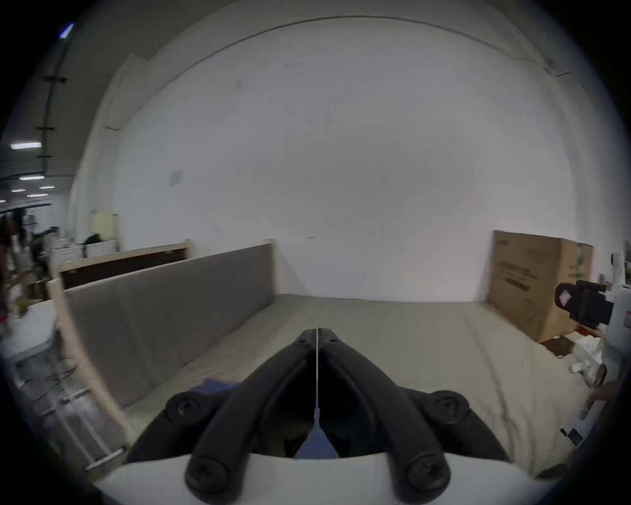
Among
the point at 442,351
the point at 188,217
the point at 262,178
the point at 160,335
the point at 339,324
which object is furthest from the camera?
the point at 188,217

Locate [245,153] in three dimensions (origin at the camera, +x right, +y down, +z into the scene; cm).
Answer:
(-53.4, -75.4, 122.0)

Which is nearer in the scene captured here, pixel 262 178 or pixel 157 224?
pixel 262 178

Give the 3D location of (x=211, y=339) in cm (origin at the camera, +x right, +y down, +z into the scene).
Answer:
(-41.7, 34.7, 62.6)

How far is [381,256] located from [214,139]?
5.324ft

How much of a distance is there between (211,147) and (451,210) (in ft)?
6.185

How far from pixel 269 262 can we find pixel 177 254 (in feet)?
2.981

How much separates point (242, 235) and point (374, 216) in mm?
933

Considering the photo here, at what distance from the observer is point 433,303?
1014mm

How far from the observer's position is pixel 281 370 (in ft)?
0.230

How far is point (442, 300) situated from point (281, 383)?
1.317 meters

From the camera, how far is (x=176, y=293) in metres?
0.497

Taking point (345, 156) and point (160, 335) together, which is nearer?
point (160, 335)

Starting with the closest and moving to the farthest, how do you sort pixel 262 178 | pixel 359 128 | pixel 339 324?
pixel 339 324 < pixel 359 128 < pixel 262 178

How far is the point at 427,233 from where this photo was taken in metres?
1.014

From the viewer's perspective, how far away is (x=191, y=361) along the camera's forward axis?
502mm

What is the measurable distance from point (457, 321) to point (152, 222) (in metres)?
2.873

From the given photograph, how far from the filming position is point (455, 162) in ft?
2.921

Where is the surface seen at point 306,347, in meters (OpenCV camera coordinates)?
(-0.005, 0.049, 0.089)

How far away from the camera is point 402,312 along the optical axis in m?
0.933

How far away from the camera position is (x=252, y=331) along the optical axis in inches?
30.09

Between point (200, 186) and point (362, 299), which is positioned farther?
point (200, 186)

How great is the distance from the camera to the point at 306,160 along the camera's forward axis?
44.36 inches
